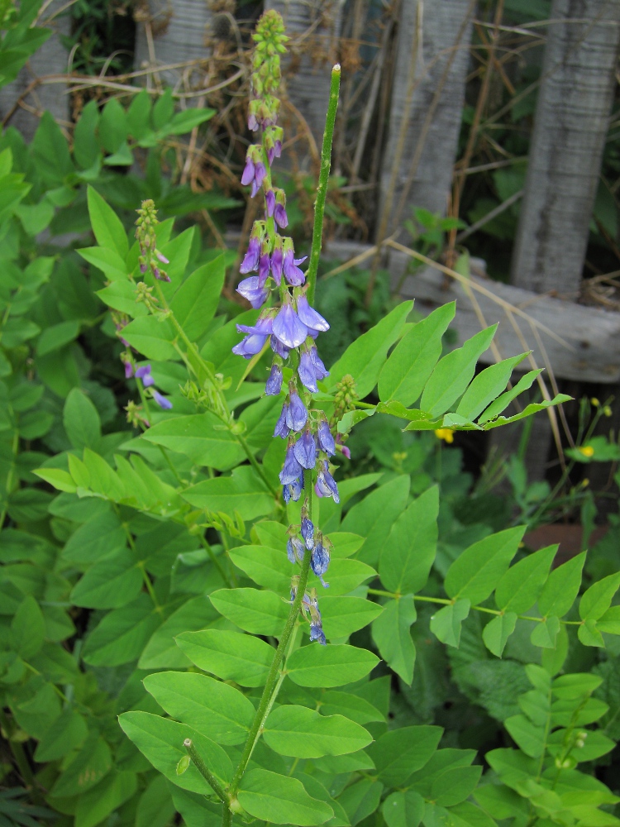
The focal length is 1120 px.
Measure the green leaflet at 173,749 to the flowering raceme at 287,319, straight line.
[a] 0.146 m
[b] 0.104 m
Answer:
a
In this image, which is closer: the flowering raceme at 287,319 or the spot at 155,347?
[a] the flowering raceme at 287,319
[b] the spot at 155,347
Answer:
a
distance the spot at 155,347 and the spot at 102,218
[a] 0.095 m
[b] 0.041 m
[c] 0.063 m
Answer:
c
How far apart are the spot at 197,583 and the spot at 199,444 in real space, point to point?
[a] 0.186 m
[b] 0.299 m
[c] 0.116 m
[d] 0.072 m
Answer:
d
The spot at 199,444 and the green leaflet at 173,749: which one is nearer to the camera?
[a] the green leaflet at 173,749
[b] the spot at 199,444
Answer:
a
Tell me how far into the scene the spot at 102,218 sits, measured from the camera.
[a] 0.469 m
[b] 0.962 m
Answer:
a
